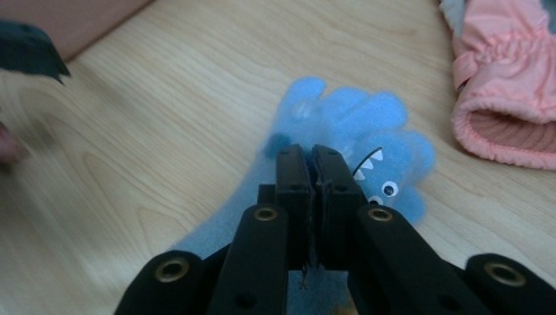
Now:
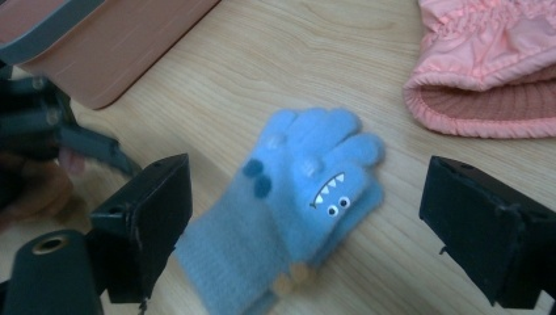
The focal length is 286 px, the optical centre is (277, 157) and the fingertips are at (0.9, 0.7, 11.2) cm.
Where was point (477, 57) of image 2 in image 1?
[534, 88]
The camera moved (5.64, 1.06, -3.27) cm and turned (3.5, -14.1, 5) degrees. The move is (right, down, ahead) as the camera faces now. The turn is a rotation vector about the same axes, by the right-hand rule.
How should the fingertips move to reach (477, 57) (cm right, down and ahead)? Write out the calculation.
In image 1: (534, 88)
Lens distortion: small
Corrected for the turn = (534, 88) rotated by (-3.5, 14.1, -5) degrees = (684, 55)
Disparity in x = 684 - 477 = 207 px
Pixels from centre = 684 - 277 = 407 px
Depth = (focal length × move right - pixels from centre × move ahead) / disparity = (286 × 5.64 - 407 × (-3.27)) / 207 = (1613.04 - (-1330.89)) / 207 = 2943.93 / 207 = 14.2 cm
Right of the camera ≈ 10.1 cm
Down from the camera ≈ -5.0 cm
From the fingertips = (right, down, depth) - fingertips = (10.1, -5.0, 14.2) - (0.9, 0.7, 11.2) = (9.2, -5.7, 3.0) cm
Between the fingers? no
